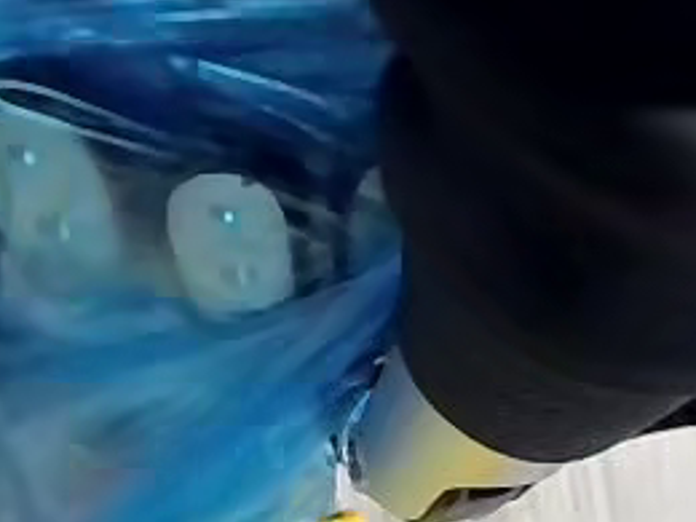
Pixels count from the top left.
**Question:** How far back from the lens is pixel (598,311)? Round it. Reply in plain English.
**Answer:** Pixel (598,311) appears at a camera distance of 3 in.

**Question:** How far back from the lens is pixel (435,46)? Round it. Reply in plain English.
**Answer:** Pixel (435,46) appears at a camera distance of 3 in.

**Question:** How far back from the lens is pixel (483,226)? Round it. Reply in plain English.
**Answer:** Pixel (483,226) appears at a camera distance of 3 in.

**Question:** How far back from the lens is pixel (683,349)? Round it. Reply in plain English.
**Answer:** Pixel (683,349) appears at a camera distance of 3 in.

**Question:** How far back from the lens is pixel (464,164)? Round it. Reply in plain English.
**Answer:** Pixel (464,164) appears at a camera distance of 3 in.

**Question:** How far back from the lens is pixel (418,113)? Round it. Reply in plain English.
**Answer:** Pixel (418,113) appears at a camera distance of 3 in.

